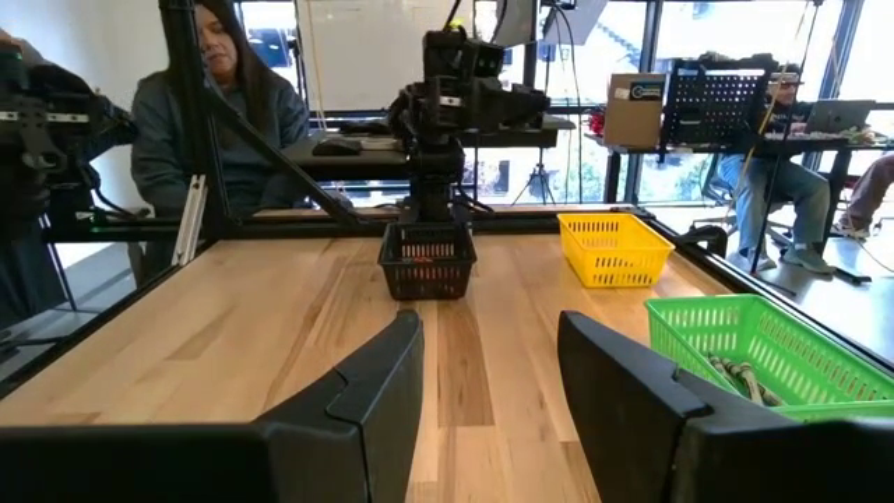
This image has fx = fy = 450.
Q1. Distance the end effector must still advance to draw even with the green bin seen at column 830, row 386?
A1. 181 millimetres

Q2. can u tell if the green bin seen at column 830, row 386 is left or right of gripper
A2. right

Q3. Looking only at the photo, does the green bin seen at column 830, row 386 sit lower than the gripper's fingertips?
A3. yes

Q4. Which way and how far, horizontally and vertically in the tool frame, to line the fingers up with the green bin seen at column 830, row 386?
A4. right by 266 millimetres; down by 155 millimetres

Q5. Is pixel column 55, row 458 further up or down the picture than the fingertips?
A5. down

